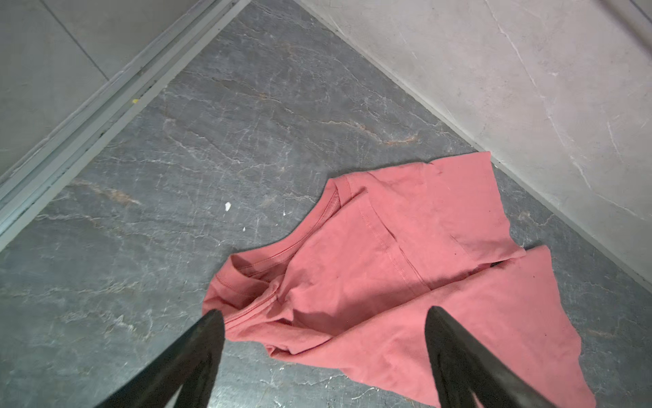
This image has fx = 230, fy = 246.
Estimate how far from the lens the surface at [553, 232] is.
It's 458 mm away.
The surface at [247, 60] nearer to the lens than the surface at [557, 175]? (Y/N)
Y
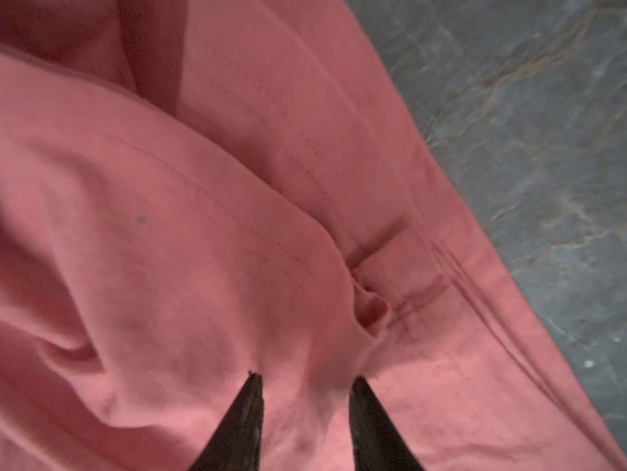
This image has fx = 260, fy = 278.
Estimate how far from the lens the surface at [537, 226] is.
It's 89 mm away.
